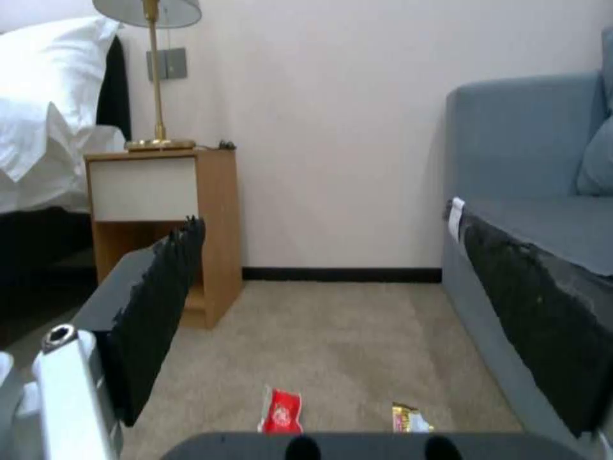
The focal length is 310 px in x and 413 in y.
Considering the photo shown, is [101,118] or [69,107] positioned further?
[101,118]

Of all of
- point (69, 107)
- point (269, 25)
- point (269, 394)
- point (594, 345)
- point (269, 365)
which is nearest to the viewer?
point (594, 345)

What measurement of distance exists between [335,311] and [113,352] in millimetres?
1073

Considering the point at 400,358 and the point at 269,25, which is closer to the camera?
the point at 400,358

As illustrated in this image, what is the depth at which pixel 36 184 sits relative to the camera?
851mm

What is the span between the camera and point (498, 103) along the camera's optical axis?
1026mm

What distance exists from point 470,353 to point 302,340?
48.1 cm

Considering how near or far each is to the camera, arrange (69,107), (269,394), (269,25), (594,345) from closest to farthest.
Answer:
(594,345), (269,394), (69,107), (269,25)

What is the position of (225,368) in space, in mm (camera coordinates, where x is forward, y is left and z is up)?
(847, 221, -281)

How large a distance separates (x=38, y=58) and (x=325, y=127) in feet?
3.49

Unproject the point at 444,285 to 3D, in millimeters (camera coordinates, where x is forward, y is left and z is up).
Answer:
(1206, -538, -159)

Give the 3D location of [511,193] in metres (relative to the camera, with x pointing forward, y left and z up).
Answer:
(1.023, -0.679, 0.096)

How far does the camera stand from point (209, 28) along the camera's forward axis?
1296 mm

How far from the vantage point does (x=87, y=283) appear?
1443 millimetres

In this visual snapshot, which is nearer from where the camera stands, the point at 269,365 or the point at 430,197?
the point at 269,365

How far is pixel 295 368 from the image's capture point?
838 mm

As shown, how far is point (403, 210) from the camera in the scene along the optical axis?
1268mm

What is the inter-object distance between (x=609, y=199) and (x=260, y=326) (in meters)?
1.05

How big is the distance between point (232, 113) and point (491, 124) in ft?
3.24

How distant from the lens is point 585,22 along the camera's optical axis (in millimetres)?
1088

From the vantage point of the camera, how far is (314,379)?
79.3 cm

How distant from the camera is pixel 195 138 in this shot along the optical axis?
1.35 m

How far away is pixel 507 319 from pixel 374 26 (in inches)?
50.55
